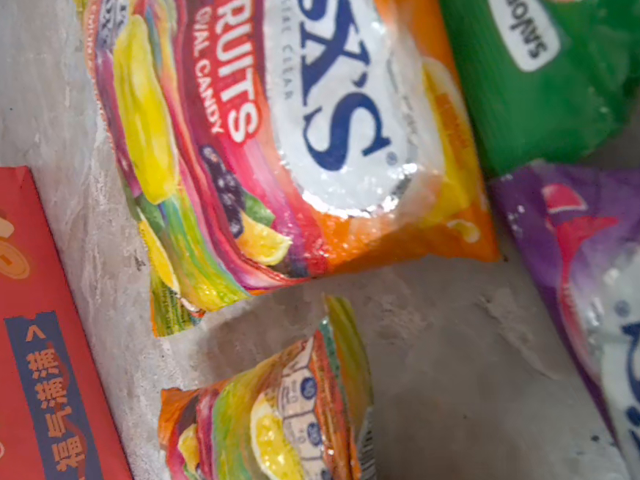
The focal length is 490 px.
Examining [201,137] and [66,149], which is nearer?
[201,137]

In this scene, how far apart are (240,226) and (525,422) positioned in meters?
0.090

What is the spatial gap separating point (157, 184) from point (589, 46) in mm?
128

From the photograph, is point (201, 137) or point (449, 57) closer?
point (449, 57)

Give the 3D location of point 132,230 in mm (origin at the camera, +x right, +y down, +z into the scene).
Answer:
(-89, -4, 253)

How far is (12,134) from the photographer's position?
0.352 metres

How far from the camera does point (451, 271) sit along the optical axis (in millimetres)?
129

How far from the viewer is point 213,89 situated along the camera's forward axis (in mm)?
133

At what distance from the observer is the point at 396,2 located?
0.099m

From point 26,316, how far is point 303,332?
0.192m

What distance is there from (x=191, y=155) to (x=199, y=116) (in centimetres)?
1.4

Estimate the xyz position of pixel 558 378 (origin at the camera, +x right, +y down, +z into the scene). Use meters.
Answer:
(0.057, 0.031, 0.111)

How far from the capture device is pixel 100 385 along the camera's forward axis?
30.2 centimetres

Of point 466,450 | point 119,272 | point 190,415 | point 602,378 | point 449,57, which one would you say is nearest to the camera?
point 602,378

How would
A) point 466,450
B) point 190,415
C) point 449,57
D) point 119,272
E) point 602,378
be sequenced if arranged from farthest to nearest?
point 119,272, point 190,415, point 466,450, point 449,57, point 602,378

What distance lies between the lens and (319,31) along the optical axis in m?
0.116

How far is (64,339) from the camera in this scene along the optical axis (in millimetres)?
298

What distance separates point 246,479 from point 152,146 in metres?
0.096

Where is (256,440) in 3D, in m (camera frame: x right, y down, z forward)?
(-0.015, 0.046, 0.123)

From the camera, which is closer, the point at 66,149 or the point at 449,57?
the point at 449,57

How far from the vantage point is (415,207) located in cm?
10.4

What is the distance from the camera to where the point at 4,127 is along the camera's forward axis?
0.365 metres
